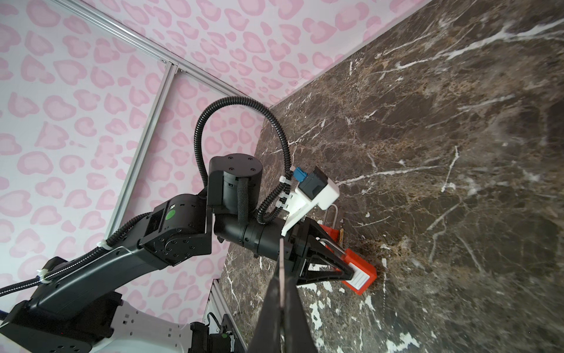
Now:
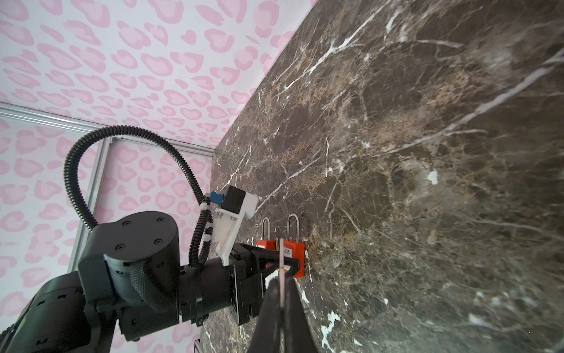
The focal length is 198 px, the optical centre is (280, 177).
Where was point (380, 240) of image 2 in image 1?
[518, 295]
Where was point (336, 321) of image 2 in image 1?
[411, 345]
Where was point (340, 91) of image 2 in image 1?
[501, 95]
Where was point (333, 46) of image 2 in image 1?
[507, 31]
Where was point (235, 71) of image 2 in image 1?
[331, 30]
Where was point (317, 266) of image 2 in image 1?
[398, 281]
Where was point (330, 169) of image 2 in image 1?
[452, 186]
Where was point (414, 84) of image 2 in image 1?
out of view
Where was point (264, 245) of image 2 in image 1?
[328, 232]
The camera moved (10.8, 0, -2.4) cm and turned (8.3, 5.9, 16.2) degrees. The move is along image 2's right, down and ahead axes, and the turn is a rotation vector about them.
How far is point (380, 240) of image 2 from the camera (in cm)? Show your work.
In image 1: (518, 295)
Lens distortion: small, but non-square pixels can throw off triangulation
Depth by eye ≈ 20.6 cm
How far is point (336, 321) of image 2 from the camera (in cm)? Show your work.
In image 1: (411, 345)
Lens distortion: small, but non-square pixels can throw off triangulation
Depth by eye ≈ 23.9 cm
